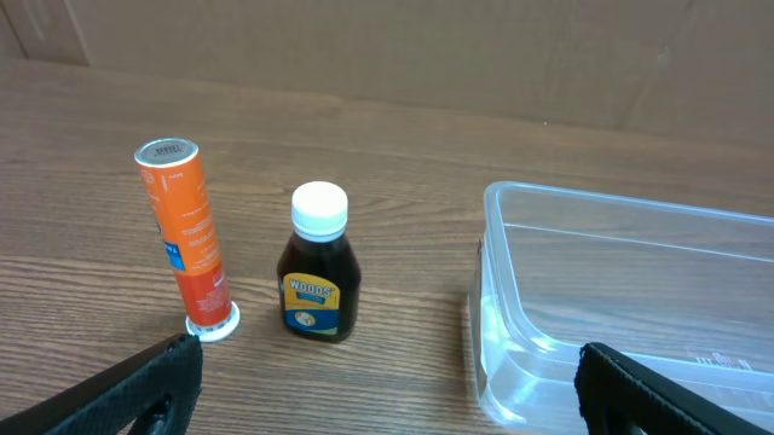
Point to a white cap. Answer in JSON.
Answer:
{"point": [321, 210]}
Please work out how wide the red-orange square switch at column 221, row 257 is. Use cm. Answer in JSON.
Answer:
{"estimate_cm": null}
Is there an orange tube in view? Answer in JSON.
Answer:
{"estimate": true}
